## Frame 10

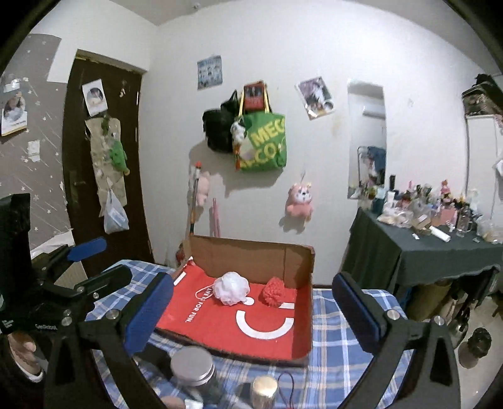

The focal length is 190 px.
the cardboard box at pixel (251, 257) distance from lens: 518 millimeters.
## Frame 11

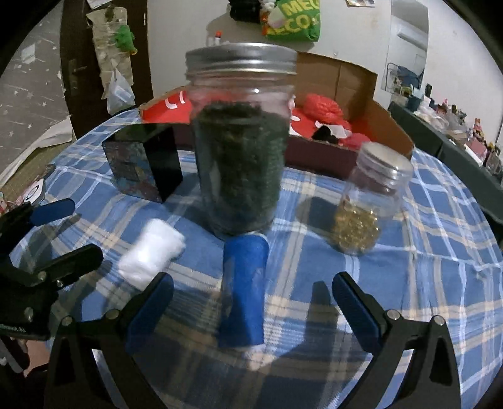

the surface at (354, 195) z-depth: 115 millimeters.
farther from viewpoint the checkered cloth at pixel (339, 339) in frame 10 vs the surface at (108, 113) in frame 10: The surface at (108, 113) in frame 10.
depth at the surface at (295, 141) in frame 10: 1205 millimeters.
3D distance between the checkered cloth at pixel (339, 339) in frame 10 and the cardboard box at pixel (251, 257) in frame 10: 313 millimeters.
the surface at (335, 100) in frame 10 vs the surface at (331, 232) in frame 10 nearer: The surface at (335, 100) in frame 10.
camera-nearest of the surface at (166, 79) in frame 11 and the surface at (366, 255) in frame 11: The surface at (366, 255) in frame 11.
